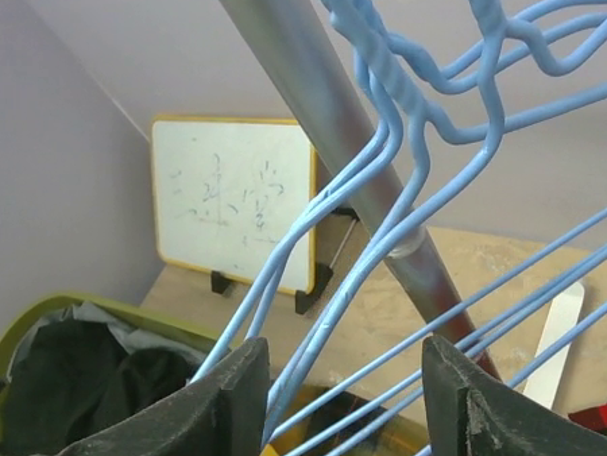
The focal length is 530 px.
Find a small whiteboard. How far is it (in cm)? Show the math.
Position in the image: (234, 180)
Endpoints: (233, 119), (233, 278)
Span in the image = 278 - 119 = 159 px
Real span ~ 20.9 cm
Depth = focal length * real span / span in the image = 530 * 20.9 / 159 = 69.7 cm
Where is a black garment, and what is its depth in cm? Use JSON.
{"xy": [77, 383], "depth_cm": 59.8}
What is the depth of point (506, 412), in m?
0.089
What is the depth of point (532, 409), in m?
0.091
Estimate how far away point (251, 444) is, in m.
0.117
